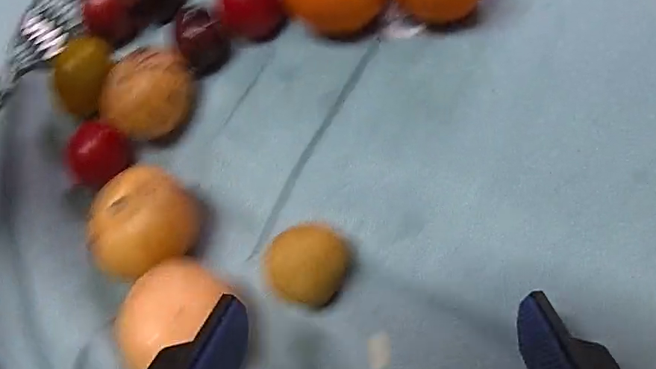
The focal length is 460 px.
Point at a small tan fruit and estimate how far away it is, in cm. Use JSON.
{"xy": [307, 264], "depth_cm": 14.1}
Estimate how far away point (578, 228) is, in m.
0.15
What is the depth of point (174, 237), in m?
0.15
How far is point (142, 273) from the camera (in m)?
0.14
